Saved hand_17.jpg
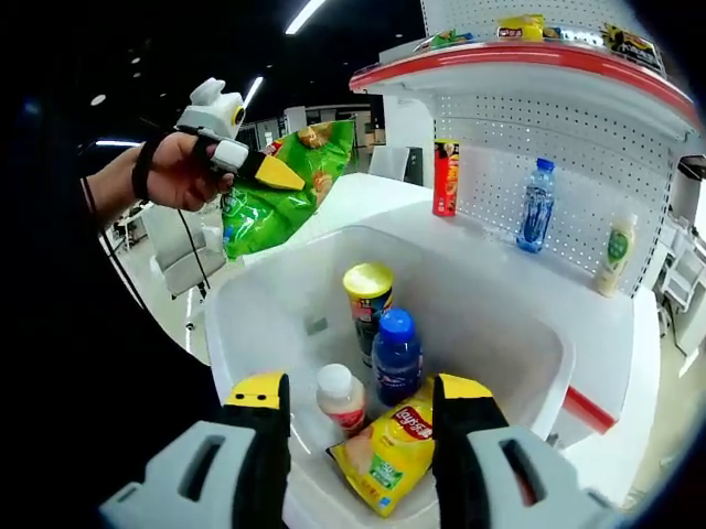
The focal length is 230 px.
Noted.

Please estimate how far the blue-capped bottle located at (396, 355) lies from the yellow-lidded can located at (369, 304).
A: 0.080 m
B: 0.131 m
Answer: A
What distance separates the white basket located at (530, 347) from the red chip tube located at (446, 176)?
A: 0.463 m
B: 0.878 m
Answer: A
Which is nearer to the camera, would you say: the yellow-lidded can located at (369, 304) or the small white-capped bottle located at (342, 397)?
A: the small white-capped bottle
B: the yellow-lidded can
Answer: A
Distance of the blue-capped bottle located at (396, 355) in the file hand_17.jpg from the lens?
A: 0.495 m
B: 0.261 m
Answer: B
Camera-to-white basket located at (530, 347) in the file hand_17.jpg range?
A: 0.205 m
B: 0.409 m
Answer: A
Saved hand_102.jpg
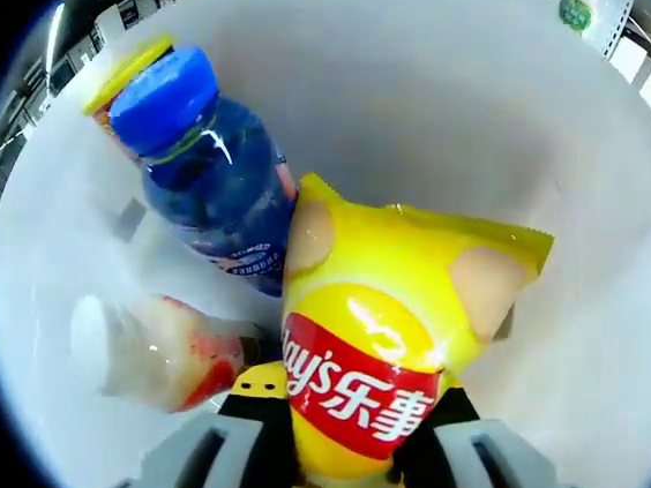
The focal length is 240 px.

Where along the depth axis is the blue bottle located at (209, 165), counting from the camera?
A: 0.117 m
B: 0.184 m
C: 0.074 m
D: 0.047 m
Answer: C
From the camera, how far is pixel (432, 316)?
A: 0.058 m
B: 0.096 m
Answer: A
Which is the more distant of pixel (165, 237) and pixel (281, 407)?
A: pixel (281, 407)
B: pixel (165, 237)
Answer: B
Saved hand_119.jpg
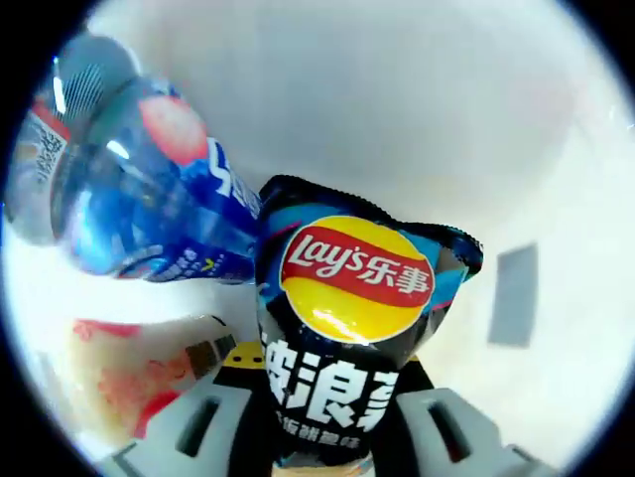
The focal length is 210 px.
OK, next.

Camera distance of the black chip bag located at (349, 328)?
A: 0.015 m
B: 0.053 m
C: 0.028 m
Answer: B
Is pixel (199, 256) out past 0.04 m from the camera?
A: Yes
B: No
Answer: A
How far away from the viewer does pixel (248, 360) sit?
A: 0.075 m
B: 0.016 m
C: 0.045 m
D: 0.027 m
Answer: A
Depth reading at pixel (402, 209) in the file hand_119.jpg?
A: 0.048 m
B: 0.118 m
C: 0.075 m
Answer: B
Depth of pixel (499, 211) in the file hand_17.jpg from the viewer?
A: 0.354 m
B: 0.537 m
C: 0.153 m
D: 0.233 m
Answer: B
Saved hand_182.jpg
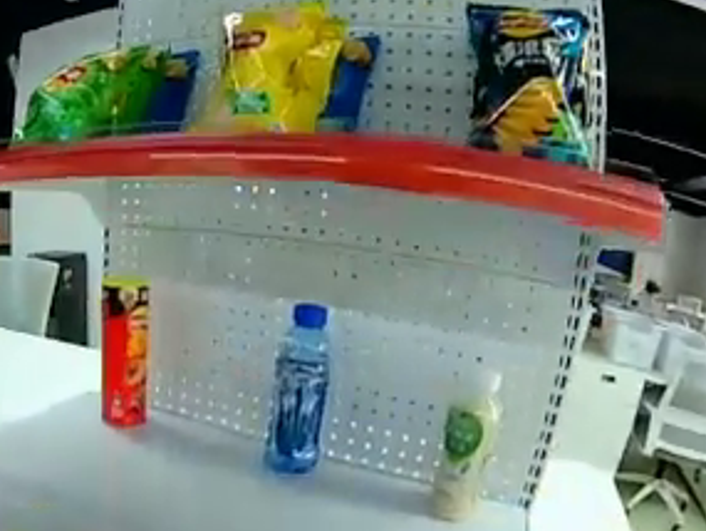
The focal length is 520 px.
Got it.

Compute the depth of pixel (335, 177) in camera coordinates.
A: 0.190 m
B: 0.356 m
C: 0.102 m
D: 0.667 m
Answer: B
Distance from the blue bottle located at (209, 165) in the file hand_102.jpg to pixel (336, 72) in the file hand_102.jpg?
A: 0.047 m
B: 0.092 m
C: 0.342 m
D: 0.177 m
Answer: B
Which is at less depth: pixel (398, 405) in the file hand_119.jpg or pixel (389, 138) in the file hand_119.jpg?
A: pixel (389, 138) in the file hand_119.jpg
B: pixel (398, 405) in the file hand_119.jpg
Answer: B
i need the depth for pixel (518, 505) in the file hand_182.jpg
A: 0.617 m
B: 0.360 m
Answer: A
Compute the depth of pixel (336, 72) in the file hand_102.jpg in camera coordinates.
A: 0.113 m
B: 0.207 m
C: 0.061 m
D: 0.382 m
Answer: A
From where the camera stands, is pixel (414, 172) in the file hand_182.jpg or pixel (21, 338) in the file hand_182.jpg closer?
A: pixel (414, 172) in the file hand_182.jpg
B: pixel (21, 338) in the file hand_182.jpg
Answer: A
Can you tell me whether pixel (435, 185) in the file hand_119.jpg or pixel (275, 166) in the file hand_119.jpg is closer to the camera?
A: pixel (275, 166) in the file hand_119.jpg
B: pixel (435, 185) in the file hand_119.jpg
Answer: B
